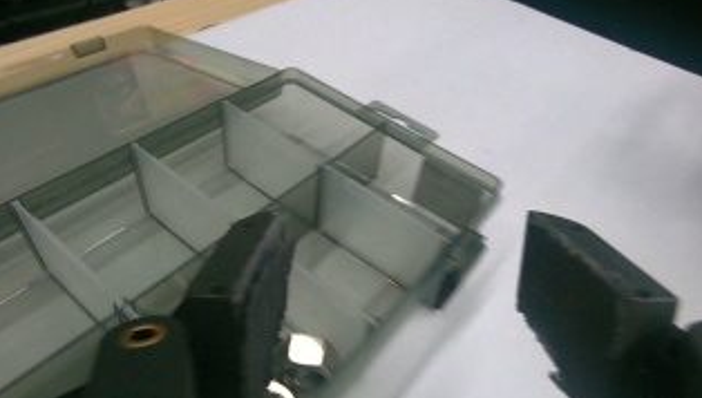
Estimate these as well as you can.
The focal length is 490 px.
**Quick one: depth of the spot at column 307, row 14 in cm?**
40.7 cm

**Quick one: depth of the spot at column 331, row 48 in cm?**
37.3 cm

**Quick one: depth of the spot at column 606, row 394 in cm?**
7.1 cm

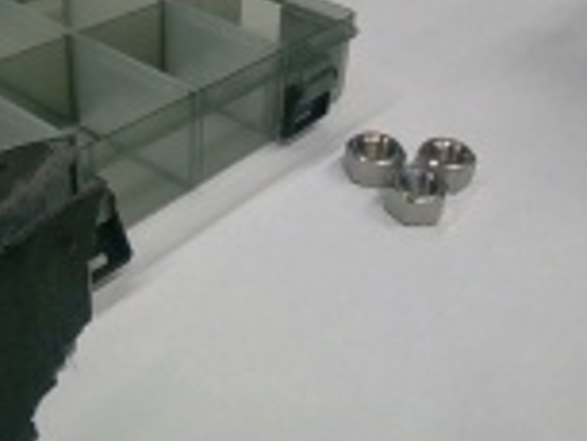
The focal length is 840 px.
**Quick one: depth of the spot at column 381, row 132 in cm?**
35.5 cm

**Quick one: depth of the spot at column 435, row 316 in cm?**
27.2 cm

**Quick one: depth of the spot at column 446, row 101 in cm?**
38.1 cm

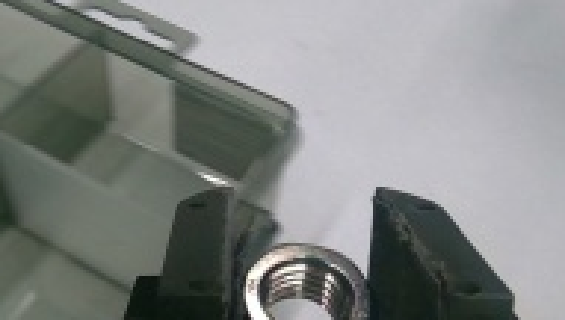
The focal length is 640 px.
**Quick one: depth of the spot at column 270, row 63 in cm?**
25.1 cm

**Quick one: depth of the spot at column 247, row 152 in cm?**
18.9 cm

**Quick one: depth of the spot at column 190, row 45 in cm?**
25.2 cm

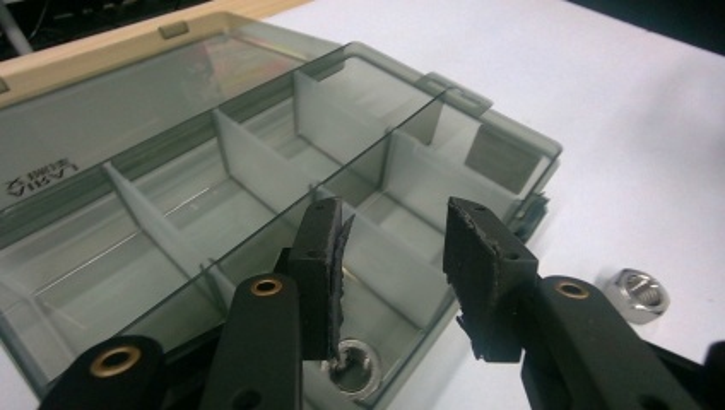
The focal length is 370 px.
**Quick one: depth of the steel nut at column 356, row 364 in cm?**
14.1 cm

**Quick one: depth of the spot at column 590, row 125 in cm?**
26.3 cm

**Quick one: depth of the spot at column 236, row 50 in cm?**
26.9 cm

